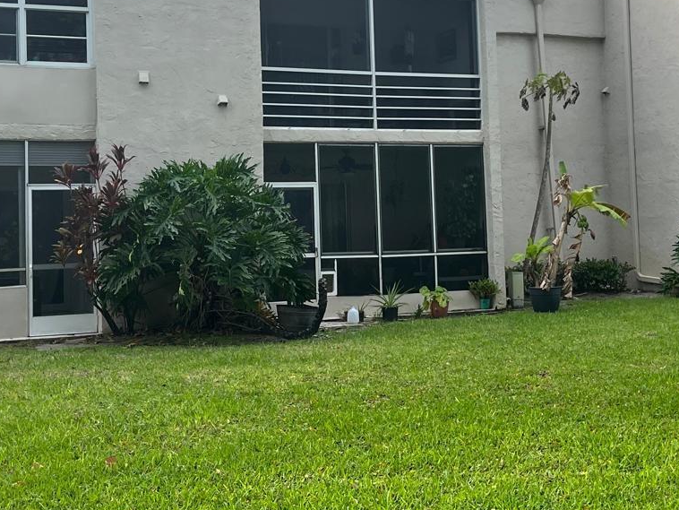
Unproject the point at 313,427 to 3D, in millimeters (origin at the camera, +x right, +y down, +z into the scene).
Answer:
(-183, 1224, 7226)

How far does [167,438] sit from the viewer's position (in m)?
6.96

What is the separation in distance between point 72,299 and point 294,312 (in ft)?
10.7

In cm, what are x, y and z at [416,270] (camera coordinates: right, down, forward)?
(123, 23, 1585)

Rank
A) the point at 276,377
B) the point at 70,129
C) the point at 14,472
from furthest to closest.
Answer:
the point at 70,129 > the point at 276,377 > the point at 14,472

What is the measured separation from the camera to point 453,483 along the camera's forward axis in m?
5.74

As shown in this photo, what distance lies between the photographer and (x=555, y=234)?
671 inches

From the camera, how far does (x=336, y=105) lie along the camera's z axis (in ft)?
50.5

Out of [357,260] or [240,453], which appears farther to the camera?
[357,260]

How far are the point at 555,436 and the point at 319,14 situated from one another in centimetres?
1010

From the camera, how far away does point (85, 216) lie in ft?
42.4

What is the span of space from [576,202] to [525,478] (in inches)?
412

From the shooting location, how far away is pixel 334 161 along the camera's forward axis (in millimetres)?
15330

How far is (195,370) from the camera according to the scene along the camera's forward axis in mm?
10120

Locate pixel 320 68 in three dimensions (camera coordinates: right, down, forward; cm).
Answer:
(-31, -295, 1529)

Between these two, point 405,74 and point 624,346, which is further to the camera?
point 405,74

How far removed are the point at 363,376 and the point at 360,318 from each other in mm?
5648

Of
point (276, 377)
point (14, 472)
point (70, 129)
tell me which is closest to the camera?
point (14, 472)

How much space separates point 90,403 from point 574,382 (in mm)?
4142

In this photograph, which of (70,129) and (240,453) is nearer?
(240,453)

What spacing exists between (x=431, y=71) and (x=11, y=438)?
1066cm

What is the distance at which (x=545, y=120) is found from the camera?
1780 centimetres

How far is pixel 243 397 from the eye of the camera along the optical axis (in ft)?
27.8
